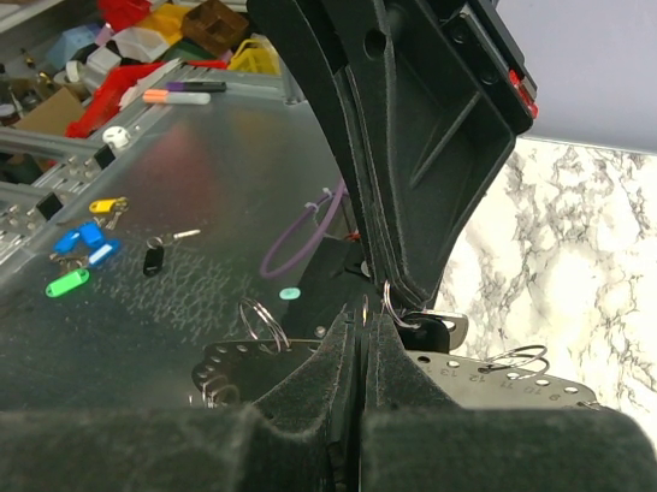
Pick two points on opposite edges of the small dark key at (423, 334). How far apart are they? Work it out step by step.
True size: about 1.1 cm
Edges: (423, 350), (425, 316)
Size in the image = sqrt((425 - 423)^2 + (350 - 316)^2) = 34 px
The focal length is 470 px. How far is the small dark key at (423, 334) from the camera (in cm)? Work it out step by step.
Distance = focal length * true size / size in the image = 470 * 1.1 / 34 = 15.2 cm
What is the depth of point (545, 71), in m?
0.699
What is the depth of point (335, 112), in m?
0.160
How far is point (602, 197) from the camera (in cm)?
62.4
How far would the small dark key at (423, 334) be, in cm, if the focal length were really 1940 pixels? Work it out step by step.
Distance = focal length * true size / size in the image = 1940 * 1.1 / 34 = 62.8 cm
